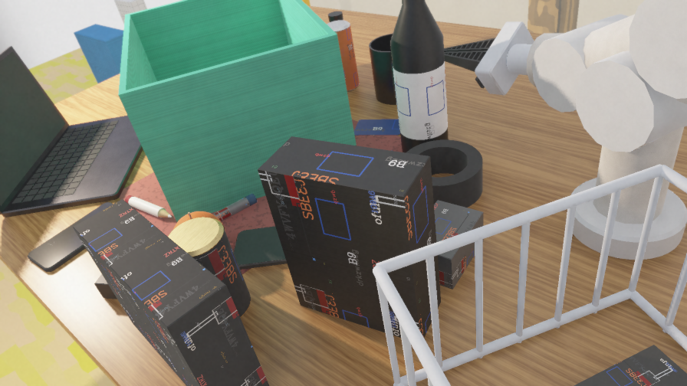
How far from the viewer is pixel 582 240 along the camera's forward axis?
62.8 cm

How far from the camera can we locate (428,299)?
0.551m

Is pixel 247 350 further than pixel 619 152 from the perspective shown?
No

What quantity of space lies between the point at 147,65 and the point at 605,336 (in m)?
0.880

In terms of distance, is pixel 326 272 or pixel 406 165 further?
pixel 326 272

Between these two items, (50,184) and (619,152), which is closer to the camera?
(619,152)

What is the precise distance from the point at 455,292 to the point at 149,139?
0.452 m

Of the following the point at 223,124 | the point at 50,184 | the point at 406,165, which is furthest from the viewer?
the point at 50,184

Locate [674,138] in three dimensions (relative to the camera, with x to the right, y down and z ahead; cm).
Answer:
(33.9, -5.6, 53.3)

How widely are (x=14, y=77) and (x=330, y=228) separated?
2.751 feet

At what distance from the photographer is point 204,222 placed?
0.588m

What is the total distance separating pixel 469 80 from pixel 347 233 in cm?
63.2

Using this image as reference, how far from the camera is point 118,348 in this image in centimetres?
62.1

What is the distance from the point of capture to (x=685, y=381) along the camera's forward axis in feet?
1.512

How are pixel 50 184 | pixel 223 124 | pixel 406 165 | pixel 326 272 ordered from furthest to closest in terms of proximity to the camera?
pixel 50 184 > pixel 223 124 > pixel 326 272 > pixel 406 165

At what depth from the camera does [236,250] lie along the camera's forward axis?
716mm

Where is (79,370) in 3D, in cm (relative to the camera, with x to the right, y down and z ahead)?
(-91.6, 61.6, 180.7)

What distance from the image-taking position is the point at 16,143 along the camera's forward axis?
0.965 meters

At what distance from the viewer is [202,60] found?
1.068m

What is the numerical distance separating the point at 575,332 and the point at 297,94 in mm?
468

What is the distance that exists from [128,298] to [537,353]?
0.414 m

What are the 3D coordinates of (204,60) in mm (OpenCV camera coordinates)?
(-286, -271, 1069)

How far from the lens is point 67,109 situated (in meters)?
1.242
